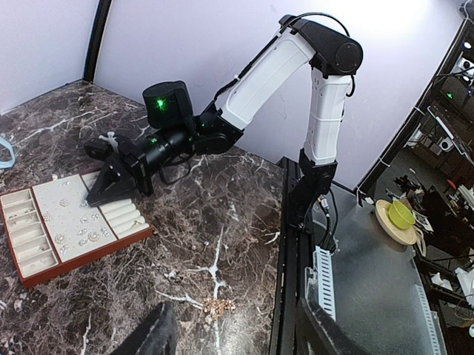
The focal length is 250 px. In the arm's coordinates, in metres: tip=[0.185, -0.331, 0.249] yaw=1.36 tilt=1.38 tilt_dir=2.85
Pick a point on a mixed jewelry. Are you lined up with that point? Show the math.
Mixed jewelry: pixel (83, 235)
Spot straight below the gripper: below the picture
Offset right in the picture ≈ -0.139 m
Offset up in the picture ≈ 0.158 m
Picture right, in the arm's axes = (cos(yaw), sin(yaw)) = (cos(1.36), sin(1.36)) = (0.209, 0.978)
Picture up, in the arm's axes = (-sin(yaw), cos(yaw)) = (-0.978, 0.209)
Move = offset right * picture right + offset up * picture up = -0.139 * (0.209, 0.978) + 0.158 * (-0.978, 0.209) = (-0.184, -0.103) m
Target = tip + move = (0.185, -0.331) + (-0.184, -0.103) = (0.001, -0.434) m
Length of the move = sqrt((-0.184)^2 + (-0.103)^2) = 0.211 m
Lined up (within 0.02 m)? 0.211 >= 0.02, so no
